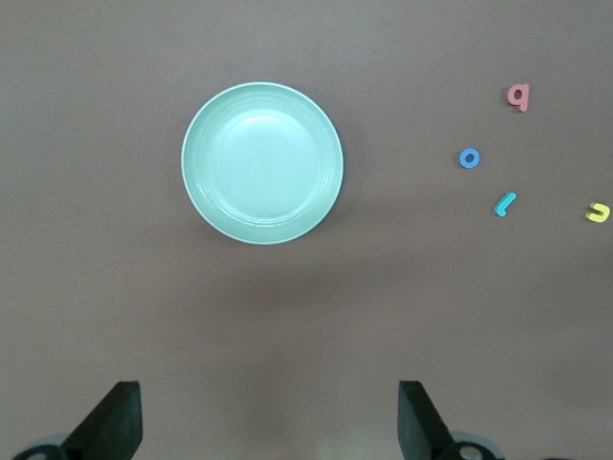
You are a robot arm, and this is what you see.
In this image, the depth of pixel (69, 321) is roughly 606 millimetres.
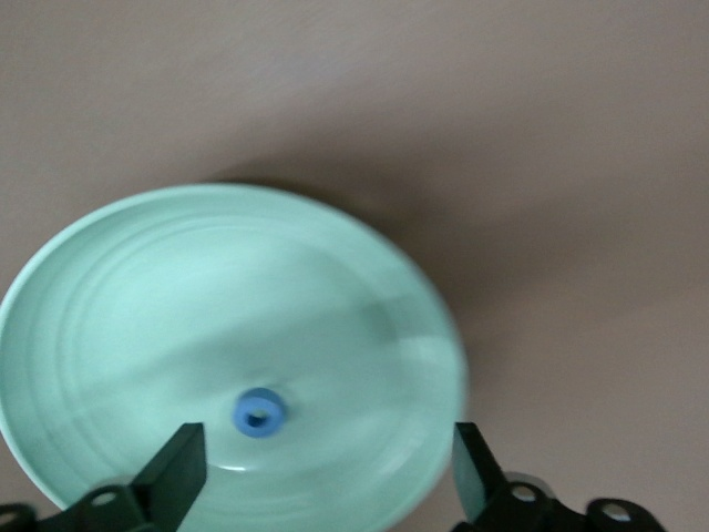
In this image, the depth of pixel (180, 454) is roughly 128 millimetres.
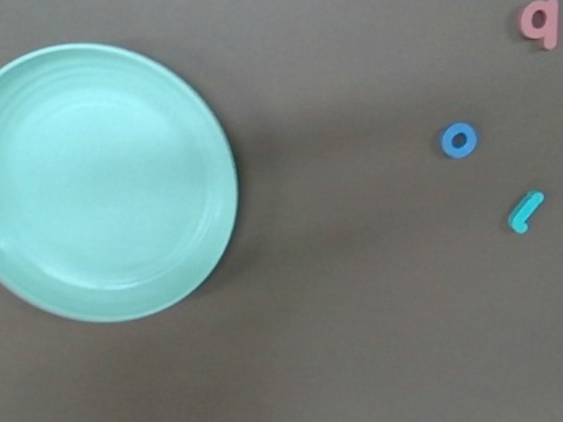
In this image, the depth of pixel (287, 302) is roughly 486 millimetres.
